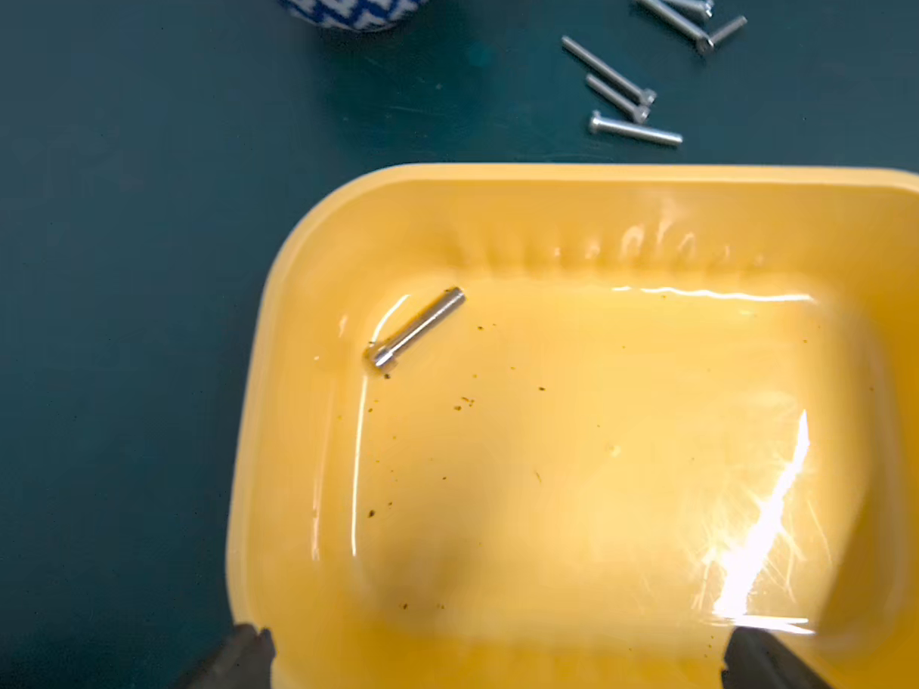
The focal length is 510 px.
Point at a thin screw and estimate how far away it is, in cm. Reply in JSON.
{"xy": [584, 56], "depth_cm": 25.0}
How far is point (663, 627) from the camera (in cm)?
19.5
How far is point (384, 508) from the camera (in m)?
0.209
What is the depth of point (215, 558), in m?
0.209
